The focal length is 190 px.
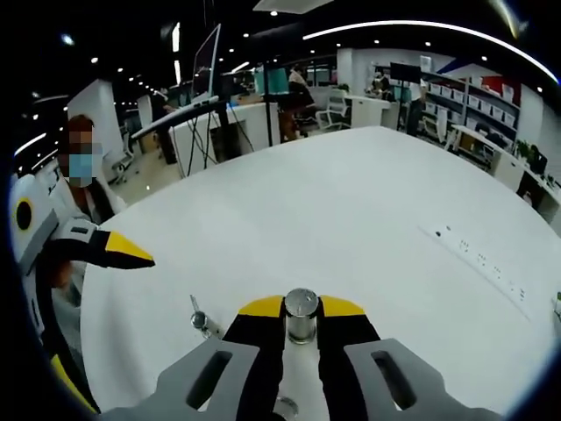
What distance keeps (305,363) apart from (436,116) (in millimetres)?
4426

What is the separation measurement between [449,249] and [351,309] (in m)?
0.229

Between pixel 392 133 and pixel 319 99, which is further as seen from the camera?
pixel 319 99

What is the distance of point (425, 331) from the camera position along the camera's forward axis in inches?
4.88

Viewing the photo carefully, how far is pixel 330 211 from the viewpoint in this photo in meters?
0.282

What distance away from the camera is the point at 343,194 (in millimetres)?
318

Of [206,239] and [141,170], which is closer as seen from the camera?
[206,239]

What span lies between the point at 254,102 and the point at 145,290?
2121 millimetres

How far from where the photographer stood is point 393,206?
284 mm

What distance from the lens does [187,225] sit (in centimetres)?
27.4

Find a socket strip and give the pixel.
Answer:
[473, 256]

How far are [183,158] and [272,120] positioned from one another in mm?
1014

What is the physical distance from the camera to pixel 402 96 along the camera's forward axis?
264.4cm

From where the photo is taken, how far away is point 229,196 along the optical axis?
335 millimetres

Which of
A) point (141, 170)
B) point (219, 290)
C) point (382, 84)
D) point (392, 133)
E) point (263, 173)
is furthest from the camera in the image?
point (382, 84)

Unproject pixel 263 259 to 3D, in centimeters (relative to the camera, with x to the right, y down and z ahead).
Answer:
(-3.5, 5.5, 22.0)

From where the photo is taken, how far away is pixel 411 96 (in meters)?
2.797

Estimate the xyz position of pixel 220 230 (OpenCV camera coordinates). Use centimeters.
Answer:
(-10.7, 2.4, 26.4)
